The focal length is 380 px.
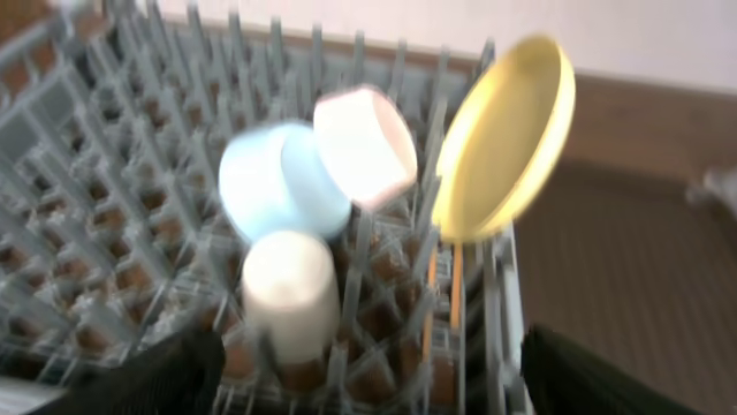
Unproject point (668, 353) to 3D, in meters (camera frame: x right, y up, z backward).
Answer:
(0.269, -0.132, -0.336)

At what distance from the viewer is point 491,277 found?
0.945 feet

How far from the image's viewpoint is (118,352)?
0.284 meters

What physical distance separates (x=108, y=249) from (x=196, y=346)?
32.6 cm

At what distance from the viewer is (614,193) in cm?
45.8

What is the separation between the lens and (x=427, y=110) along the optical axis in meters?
0.502

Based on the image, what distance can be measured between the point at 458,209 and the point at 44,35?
0.481 metres

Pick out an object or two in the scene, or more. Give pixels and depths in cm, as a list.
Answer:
- plate (506, 137): 33.9 cm

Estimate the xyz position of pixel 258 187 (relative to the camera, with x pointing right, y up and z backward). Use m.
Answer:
(-0.081, 0.015, -0.269)

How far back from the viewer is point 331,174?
312 mm

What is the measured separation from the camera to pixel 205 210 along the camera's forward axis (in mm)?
375

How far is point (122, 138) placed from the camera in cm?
42.0

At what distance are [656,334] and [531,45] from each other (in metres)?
0.289

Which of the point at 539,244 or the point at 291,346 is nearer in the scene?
the point at 291,346

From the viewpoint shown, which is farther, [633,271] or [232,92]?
[232,92]

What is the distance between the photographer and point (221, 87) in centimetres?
50.1

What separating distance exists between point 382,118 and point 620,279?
29.2 centimetres

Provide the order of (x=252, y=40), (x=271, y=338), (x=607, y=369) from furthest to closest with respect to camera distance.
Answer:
1. (x=252, y=40)
2. (x=271, y=338)
3. (x=607, y=369)
